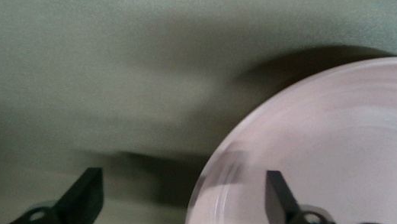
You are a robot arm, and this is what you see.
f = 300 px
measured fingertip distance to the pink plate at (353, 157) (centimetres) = 9.4
